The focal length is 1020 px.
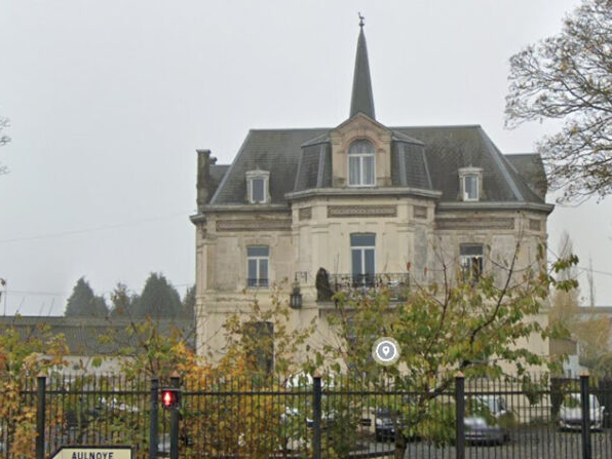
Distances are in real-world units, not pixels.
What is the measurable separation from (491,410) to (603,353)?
5621 cm

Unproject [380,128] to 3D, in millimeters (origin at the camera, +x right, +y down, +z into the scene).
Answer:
(3021, -4084, 41351)

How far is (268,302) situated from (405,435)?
2587 cm

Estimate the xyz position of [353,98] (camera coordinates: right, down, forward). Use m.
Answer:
(2.10, -5.78, 44.80)

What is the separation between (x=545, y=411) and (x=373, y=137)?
24005mm

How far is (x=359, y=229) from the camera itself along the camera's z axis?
41170 millimetres

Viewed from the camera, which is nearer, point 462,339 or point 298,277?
point 462,339

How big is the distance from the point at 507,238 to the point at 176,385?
28396 millimetres

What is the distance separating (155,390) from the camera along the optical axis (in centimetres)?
1565

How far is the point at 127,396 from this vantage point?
17245 millimetres

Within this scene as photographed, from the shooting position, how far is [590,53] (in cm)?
2263

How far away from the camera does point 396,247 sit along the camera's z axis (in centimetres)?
4097

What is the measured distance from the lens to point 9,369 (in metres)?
18.0

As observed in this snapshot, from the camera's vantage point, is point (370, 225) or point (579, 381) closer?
point (579, 381)

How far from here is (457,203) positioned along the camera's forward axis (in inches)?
1667

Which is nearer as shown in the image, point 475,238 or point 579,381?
point 579,381

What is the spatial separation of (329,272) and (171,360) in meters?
22.4

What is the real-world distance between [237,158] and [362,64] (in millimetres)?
7004

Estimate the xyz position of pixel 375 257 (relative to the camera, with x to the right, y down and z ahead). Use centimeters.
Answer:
(280, 112, 4113)

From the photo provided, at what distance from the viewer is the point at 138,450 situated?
56.1 ft

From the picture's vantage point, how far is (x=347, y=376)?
17.4 metres
